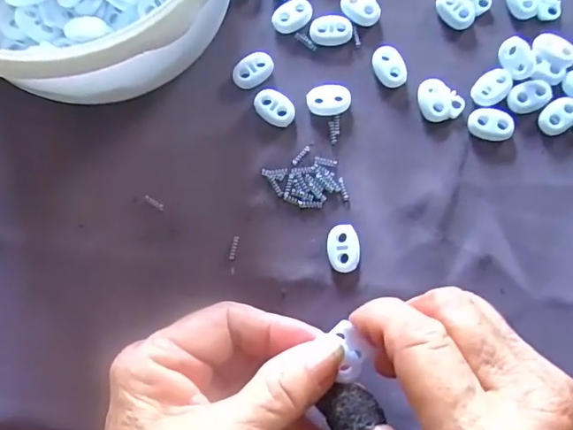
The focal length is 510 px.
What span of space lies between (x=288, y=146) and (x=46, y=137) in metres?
0.124

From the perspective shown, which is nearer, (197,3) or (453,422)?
(453,422)

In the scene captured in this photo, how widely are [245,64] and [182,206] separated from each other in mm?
81

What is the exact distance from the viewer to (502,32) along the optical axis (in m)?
0.274

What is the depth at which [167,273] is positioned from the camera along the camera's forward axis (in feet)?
0.832

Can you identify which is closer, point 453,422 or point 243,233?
point 453,422

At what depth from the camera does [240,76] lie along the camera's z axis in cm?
26.8

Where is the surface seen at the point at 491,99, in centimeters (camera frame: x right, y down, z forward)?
(10.5, -5.9, 26.3)

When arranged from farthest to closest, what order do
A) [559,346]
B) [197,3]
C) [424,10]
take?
[424,10]
[559,346]
[197,3]

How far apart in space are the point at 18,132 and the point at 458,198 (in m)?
0.227

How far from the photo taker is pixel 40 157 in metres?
0.262

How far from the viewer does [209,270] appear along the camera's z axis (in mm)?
253

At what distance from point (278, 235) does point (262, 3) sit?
0.129 meters

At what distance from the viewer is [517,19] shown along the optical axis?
0.275 meters

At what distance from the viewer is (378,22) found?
276mm

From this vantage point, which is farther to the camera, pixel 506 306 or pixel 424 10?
pixel 424 10

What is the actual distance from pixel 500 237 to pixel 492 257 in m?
0.011

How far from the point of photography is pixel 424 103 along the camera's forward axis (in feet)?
0.863

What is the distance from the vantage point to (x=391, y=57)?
10.57 inches

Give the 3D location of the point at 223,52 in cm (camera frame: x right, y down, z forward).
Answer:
(-3.4, -8.6, 27.2)

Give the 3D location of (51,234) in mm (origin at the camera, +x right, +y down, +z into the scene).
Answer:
(-118, 10, 258)

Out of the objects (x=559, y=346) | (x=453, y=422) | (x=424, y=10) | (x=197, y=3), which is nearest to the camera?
(x=453, y=422)

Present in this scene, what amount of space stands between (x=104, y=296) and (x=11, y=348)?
50 mm
